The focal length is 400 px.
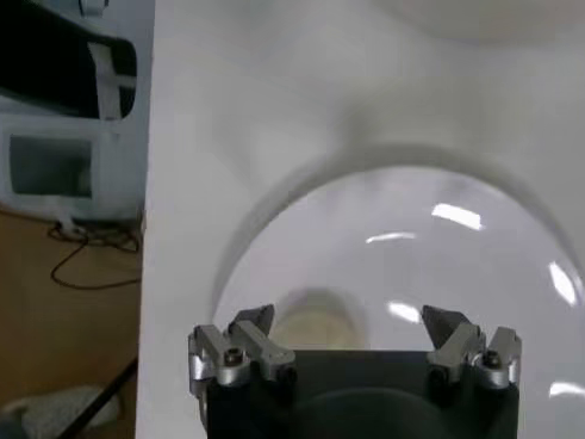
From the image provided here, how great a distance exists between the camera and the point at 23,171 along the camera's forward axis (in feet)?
2.915

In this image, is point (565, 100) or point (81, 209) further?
point (81, 209)

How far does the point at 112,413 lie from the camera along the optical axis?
1.034m

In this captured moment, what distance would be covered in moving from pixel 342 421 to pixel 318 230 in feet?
0.669

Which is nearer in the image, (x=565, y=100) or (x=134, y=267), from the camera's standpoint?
(x=565, y=100)

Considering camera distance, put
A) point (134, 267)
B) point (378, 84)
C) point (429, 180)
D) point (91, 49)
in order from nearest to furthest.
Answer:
1. point (429, 180)
2. point (378, 84)
3. point (91, 49)
4. point (134, 267)

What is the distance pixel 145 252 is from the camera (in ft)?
1.135

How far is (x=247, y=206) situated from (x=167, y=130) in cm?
9.4

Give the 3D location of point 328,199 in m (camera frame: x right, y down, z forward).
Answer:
(0.029, -0.016, 0.314)

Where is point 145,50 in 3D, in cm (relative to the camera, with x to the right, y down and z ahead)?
(-30.7, -35.5, 86.7)

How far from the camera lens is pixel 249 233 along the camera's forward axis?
0.341m

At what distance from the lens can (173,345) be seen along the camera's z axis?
0.342 meters

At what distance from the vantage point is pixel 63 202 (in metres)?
0.899

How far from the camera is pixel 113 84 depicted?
85.3cm

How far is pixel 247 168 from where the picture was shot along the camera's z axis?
343mm

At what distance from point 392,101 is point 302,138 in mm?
85

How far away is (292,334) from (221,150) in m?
0.166

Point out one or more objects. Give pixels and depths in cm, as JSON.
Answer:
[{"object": "bun", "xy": [316, 328], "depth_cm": 32.8}]
